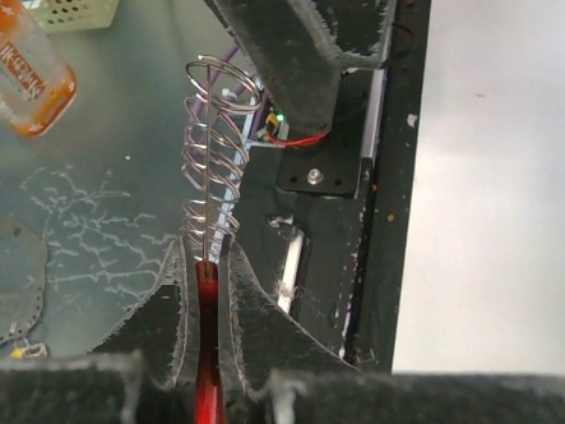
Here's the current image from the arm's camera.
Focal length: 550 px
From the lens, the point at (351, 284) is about 45.9 cm away.
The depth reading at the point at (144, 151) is 55.8 cm.
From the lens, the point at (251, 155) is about 53.0 cm away.
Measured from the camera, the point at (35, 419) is 3.0 cm away.
